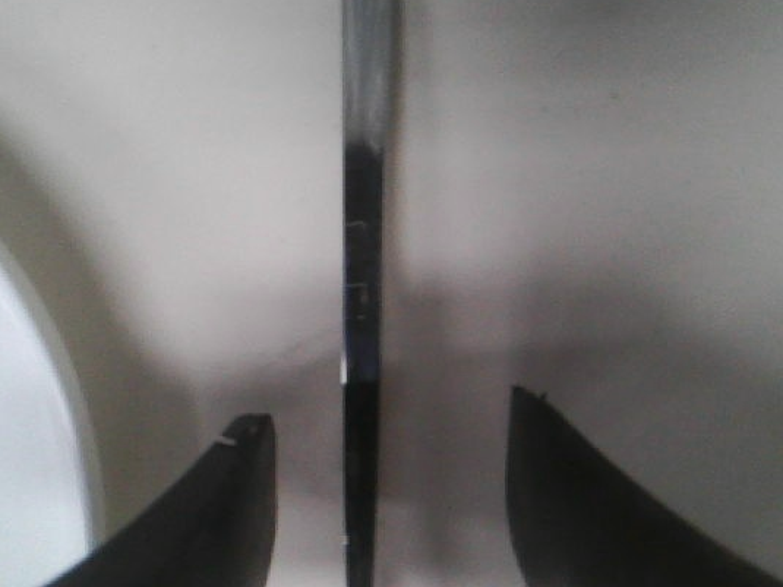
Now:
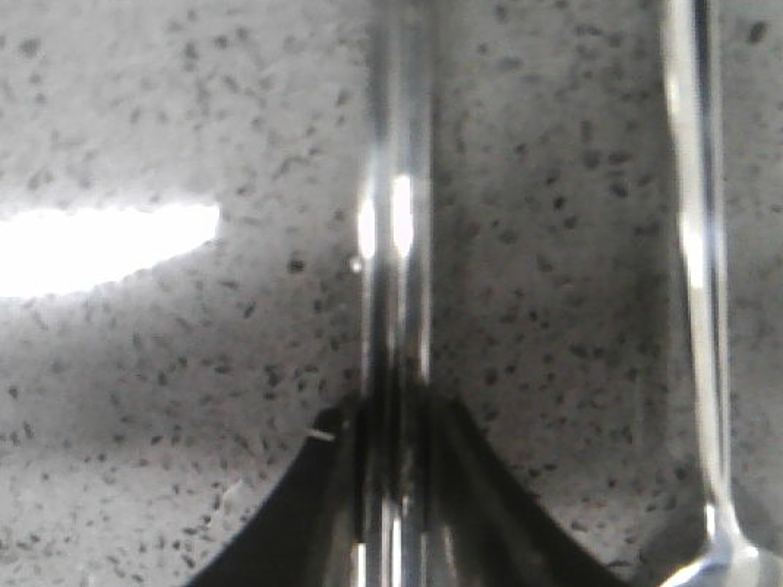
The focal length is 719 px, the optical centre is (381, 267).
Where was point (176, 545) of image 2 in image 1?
out of view
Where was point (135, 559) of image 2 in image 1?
out of view
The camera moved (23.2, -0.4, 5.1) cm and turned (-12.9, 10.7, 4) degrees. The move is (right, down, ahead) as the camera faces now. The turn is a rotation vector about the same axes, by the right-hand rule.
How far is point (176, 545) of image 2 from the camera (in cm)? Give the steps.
Match in image 1: out of view, so can't triangulate
Depth by eye ≈ 12.6 cm
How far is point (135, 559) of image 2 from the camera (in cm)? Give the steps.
Match in image 1: out of view, so can't triangulate
Depth by eye ≈ 12.5 cm
